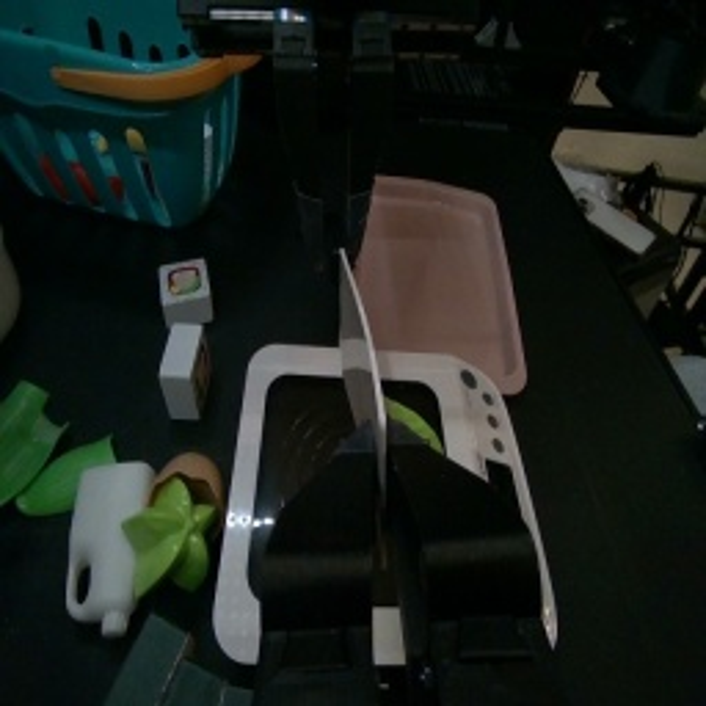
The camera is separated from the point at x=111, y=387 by 11.9 in.
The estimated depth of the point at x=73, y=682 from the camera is 8.3 in.
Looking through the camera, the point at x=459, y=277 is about 15.7 in away.
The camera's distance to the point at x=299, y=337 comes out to 13.6 in.
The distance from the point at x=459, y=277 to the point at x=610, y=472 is 6.8 in.
